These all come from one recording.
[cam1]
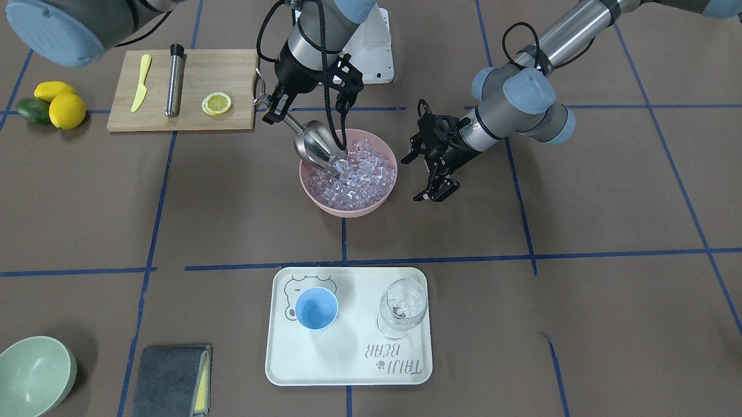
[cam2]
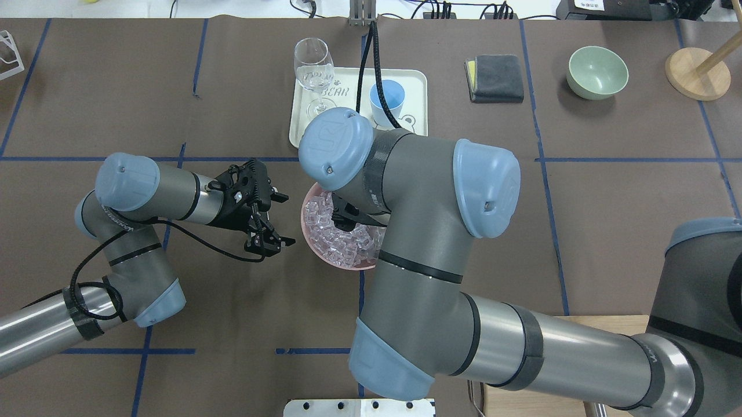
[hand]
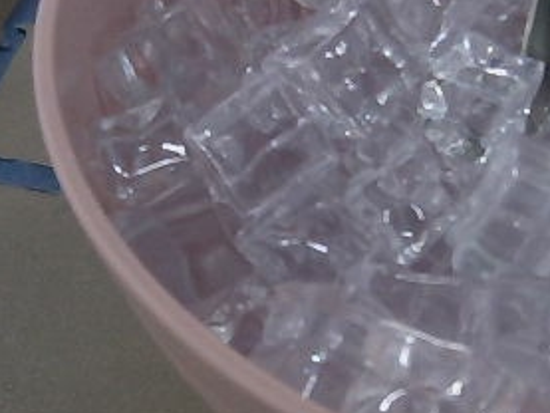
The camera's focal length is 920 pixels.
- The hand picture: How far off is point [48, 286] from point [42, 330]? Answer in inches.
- roughly 0.5in
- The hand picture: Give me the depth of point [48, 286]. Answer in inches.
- roughly 10.0in
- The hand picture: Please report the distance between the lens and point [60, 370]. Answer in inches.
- roughly 9.4in
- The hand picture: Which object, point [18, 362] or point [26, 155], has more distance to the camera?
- point [26, 155]
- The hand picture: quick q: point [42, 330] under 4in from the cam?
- no
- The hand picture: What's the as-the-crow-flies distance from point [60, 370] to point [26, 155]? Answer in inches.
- roughly 3.0in
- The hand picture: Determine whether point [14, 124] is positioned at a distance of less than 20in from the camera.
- yes
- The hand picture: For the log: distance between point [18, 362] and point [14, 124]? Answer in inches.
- roughly 3.3in
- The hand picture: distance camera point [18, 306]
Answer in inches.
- roughly 9.9in
